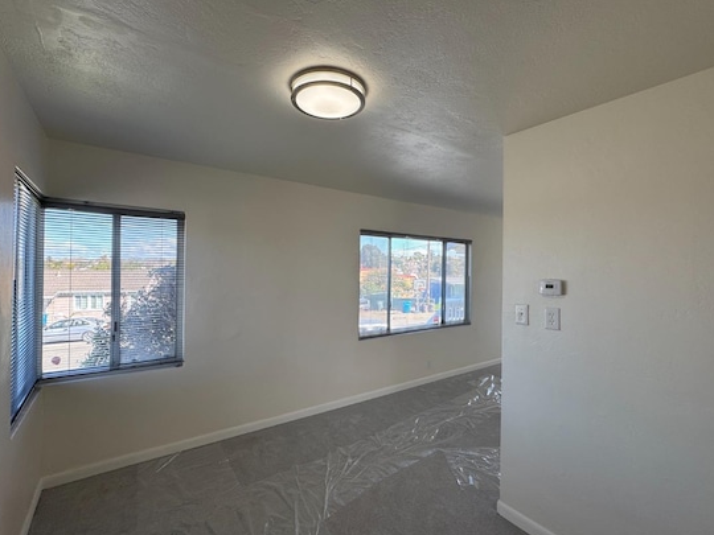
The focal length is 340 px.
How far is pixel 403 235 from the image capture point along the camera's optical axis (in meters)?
4.45

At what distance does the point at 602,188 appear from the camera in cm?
175

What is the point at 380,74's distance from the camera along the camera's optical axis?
1.53 meters

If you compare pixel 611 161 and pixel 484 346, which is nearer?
pixel 611 161

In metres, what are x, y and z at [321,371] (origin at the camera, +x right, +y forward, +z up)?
(-0.38, 3.73, -1.15)

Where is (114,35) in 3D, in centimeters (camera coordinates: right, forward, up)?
(-93, 130, 89)

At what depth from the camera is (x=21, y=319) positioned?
2056 mm

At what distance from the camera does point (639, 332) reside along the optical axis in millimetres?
1613

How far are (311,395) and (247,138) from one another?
2.63 meters

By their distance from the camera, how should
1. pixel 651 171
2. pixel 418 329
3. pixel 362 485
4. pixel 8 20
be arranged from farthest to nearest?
pixel 418 329 → pixel 362 485 → pixel 651 171 → pixel 8 20

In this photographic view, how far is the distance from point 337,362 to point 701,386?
3001 millimetres

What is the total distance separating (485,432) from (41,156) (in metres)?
4.10

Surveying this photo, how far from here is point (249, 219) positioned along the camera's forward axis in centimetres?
321

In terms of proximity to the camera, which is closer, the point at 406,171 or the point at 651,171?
the point at 651,171

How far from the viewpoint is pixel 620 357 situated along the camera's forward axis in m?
1.67

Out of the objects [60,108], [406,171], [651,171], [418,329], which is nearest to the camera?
[651,171]

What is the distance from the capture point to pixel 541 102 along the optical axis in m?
1.75

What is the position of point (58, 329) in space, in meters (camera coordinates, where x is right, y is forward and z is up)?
(-2.15, 2.47, -0.45)

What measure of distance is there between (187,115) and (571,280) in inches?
93.7

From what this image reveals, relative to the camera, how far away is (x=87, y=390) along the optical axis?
252cm

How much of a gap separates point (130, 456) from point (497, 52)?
11.7 feet

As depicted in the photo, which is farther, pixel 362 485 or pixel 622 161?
pixel 362 485

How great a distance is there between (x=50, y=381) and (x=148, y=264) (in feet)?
3.31
